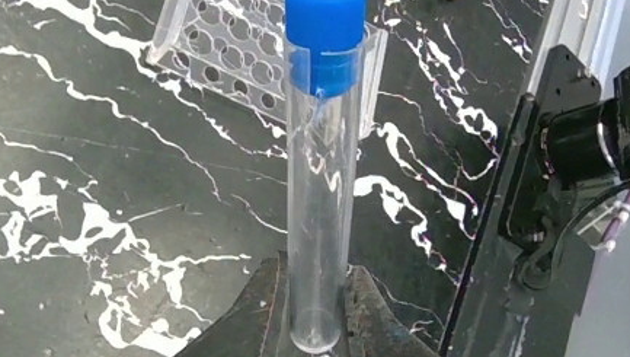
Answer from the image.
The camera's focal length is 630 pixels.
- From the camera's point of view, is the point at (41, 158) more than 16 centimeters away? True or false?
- true
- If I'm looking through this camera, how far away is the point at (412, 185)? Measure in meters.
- 0.443 meters
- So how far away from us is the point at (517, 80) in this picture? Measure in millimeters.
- 531 millimeters
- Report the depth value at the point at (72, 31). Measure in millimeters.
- 332 millimeters
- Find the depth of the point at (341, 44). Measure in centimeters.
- 9.7 centimeters
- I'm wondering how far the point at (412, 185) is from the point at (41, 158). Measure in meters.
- 0.242 meters
